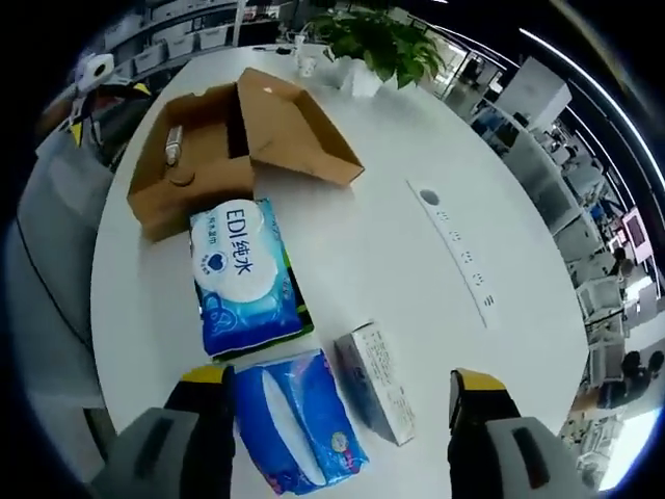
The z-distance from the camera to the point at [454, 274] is 30.7 cm.
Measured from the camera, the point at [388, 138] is 42.4 cm away.
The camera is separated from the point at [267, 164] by 30.8 cm.
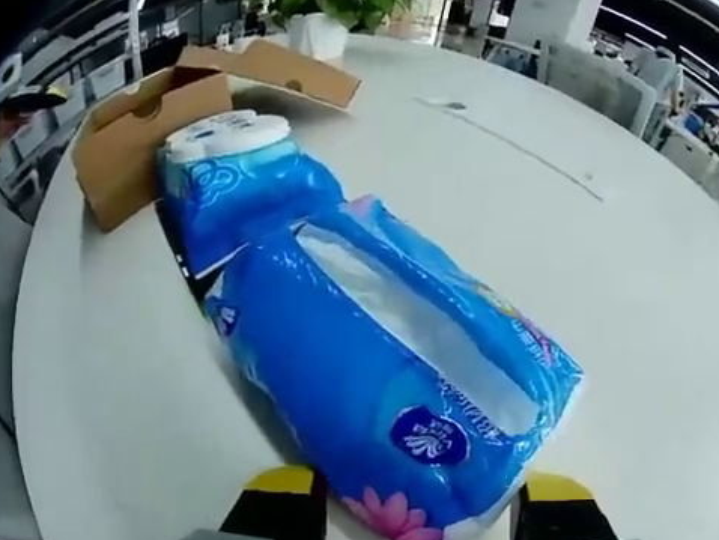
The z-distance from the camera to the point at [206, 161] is 15.2 cm.
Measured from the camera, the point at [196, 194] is 14.3 cm away.
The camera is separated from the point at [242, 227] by 15.5 cm.
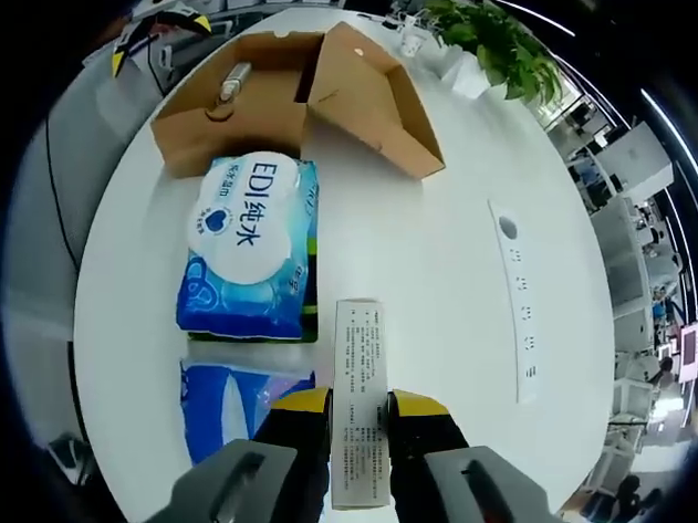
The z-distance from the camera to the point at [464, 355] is 20.8 cm.
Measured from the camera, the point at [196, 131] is 15.4 cm away.
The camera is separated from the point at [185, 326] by 13.1 cm.
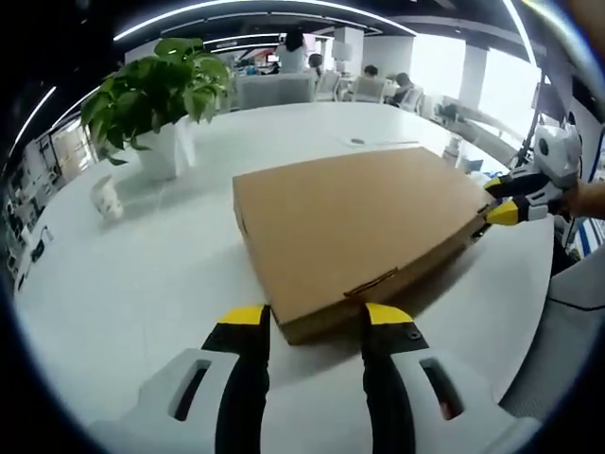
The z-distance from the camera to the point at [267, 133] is 54.4 cm.
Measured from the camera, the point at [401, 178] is 20.2 cm away.
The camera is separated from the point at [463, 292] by 18.9 cm.
